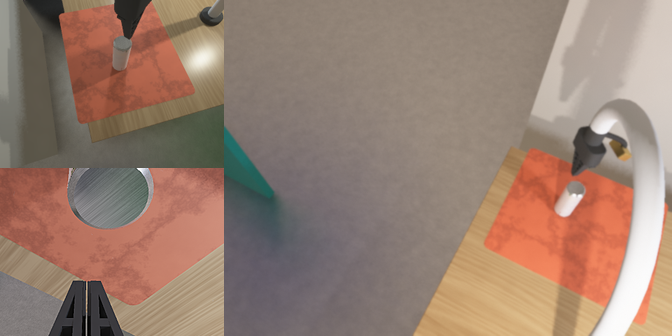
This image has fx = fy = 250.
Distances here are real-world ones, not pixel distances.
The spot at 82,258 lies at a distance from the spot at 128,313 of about 0.151 m.
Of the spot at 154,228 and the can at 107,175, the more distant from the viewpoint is the spot at 154,228.
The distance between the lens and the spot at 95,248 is 0.342 m.
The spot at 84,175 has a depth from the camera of 0.135 m.
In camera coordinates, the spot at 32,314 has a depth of 1.617 m.
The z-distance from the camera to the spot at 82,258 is 0.351 m.
